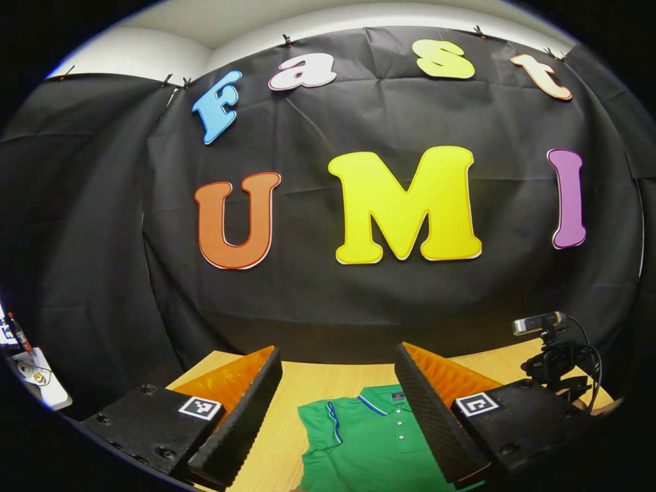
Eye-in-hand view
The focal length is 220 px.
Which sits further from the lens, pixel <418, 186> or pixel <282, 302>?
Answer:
pixel <282, 302>
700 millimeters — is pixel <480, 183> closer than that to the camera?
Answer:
Yep.
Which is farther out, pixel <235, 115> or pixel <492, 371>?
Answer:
pixel <235, 115>
